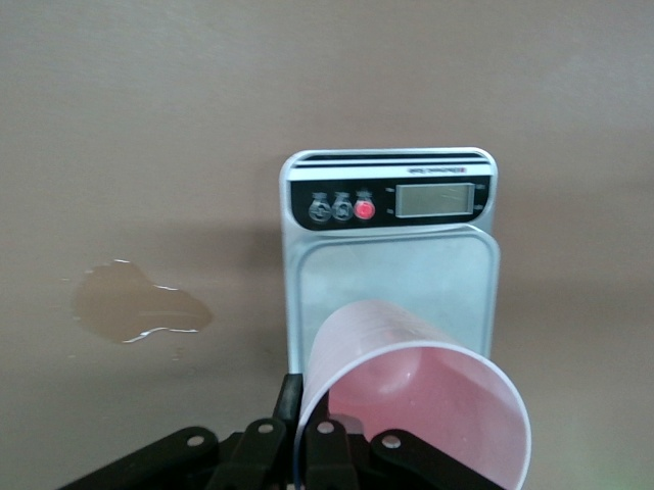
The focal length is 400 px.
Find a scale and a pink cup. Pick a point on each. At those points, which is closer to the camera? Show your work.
Scale: at (389, 225), depth ≈ 26.5 cm
Pink cup: at (391, 372), depth ≈ 20.8 cm
Compare the depths: 20.8 < 26.5
Answer: pink cup
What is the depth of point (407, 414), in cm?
19.7
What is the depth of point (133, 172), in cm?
24.3
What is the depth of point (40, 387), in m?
0.268
